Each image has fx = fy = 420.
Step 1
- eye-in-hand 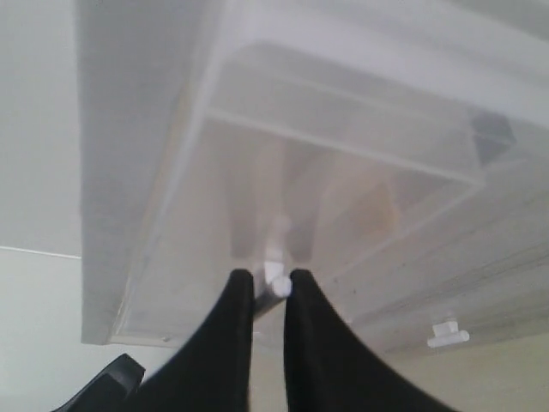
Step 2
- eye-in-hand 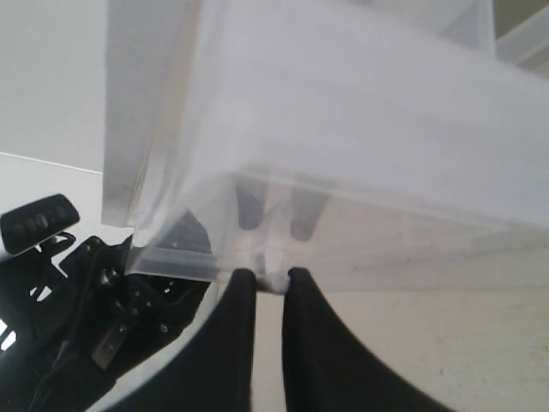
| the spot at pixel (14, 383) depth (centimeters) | 21.9 |
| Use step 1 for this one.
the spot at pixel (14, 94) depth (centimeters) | 45.8 |
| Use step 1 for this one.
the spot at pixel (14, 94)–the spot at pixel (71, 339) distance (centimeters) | 47.6 |
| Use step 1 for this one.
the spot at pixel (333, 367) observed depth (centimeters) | 7.2 |
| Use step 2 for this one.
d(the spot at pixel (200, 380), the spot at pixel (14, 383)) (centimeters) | 20.7 |
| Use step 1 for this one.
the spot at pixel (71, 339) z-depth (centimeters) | 74.9 |
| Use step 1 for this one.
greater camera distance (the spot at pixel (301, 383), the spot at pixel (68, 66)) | spot at pixel (68, 66) |
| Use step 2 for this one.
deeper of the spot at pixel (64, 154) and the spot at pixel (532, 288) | spot at pixel (64, 154) |
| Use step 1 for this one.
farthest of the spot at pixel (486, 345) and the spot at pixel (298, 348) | spot at pixel (486, 345) |
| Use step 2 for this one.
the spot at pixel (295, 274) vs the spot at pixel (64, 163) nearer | spot at pixel (295, 274) |
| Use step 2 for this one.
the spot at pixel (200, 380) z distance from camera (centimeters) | 6.7 |
